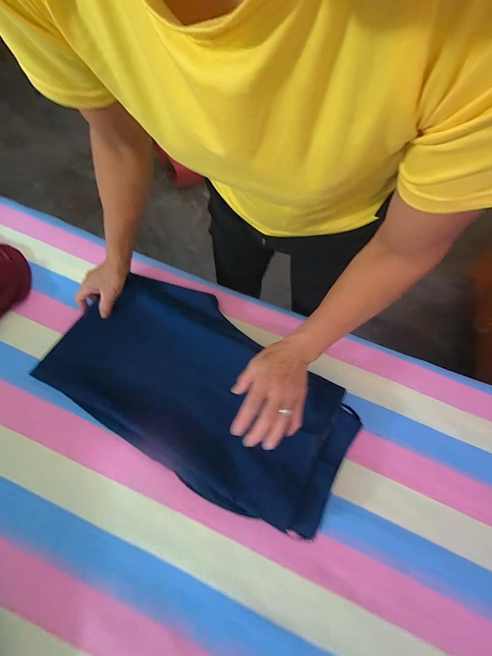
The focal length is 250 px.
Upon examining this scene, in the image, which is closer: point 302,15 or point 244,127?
point 302,15

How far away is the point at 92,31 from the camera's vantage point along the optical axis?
6.70 inches

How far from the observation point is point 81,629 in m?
0.302

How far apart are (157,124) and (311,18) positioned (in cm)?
15.2

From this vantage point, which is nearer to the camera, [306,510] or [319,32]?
[319,32]

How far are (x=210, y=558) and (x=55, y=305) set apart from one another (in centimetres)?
49.7

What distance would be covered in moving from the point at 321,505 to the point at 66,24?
52.5cm

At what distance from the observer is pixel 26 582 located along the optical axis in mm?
313

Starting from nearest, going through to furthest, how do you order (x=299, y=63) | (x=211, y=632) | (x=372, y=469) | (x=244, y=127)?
(x=299, y=63) → (x=244, y=127) → (x=211, y=632) → (x=372, y=469)

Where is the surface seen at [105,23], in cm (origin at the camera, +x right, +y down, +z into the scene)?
(-9.0, -19.5, 16.3)

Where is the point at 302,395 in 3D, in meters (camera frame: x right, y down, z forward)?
(0.080, 0.095, 0.358)

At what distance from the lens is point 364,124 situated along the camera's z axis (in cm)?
15.3

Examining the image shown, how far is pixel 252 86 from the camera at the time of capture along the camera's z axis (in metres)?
0.145

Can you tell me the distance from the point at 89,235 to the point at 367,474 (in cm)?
83.4

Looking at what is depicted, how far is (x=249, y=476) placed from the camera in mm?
362

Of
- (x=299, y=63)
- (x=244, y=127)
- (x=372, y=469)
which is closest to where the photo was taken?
(x=299, y=63)

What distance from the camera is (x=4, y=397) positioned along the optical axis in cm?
42.5

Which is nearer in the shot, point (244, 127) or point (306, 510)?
point (244, 127)

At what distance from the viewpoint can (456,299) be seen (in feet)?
3.510

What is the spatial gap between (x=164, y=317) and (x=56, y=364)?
7.82 inches

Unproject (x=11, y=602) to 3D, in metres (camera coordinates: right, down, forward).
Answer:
(-0.278, 0.326, 0.301)

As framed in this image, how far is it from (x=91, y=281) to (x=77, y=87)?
0.292m

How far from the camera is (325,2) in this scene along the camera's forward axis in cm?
11.3
